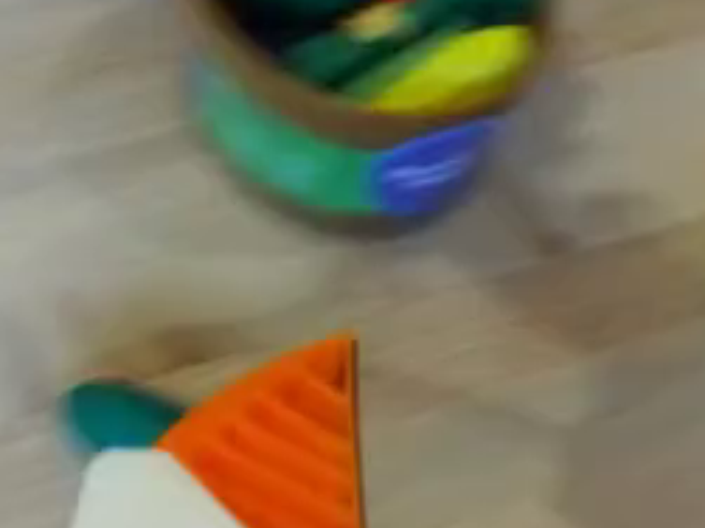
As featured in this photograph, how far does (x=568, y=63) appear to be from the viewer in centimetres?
50.4

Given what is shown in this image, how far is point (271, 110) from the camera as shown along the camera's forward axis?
0.36 metres

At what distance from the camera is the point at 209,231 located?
0.42 m

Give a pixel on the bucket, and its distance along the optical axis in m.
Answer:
[346, 63], 0.383 m

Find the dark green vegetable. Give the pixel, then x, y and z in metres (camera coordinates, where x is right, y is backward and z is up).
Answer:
(119, 411), at (-0.080, -0.350, -0.051)

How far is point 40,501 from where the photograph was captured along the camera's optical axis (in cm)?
35.8

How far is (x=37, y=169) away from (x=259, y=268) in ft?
0.33

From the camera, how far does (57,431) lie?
1.218ft

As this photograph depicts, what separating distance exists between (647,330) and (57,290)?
244 mm

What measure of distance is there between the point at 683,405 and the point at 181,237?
219mm

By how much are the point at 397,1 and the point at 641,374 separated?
0.596 feet

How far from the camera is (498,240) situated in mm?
445

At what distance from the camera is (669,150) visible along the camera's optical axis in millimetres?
488

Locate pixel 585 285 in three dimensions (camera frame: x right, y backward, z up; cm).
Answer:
(10.1, -44.1, -0.9)

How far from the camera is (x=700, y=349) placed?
0.44 meters

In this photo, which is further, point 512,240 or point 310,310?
point 512,240

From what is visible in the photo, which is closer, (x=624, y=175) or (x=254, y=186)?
(x=254, y=186)

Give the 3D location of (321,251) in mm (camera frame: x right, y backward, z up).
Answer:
(-13, -427, 5)

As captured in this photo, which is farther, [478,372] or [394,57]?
[478,372]
